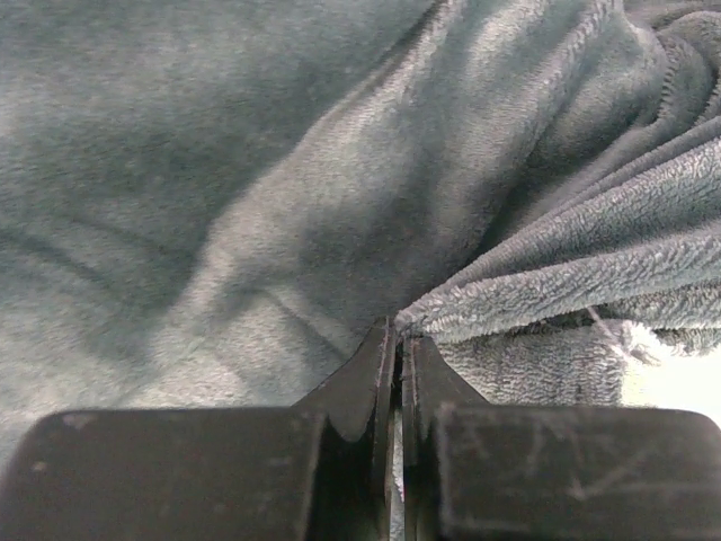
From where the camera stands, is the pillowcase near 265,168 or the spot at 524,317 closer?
The closer one is the spot at 524,317.
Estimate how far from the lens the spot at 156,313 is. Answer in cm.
It's about 14.8 centimeters away.
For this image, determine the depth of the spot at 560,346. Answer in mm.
137 millimeters.
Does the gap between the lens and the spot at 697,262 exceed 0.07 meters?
Yep
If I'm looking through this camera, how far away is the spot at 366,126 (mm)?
Looks like 142 millimeters.
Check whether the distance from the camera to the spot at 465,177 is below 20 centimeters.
Yep
